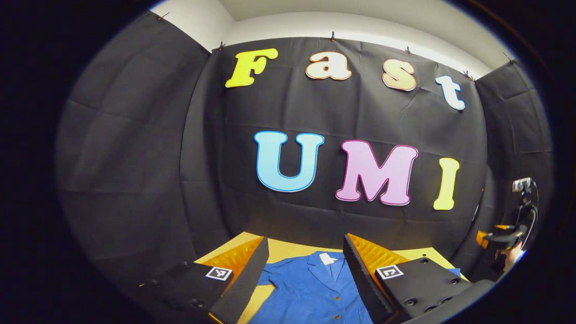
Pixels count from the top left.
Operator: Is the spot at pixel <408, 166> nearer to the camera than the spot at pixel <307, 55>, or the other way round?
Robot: the spot at pixel <408, 166>
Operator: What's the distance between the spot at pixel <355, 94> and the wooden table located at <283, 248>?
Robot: 96.8 centimeters
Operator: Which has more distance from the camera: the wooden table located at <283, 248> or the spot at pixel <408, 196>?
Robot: the wooden table located at <283, 248>
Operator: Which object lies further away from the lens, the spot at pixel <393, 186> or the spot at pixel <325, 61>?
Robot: the spot at pixel <325, 61>
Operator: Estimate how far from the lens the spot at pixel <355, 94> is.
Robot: 71.3 centimeters
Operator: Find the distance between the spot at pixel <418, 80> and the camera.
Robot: 61.8 centimeters
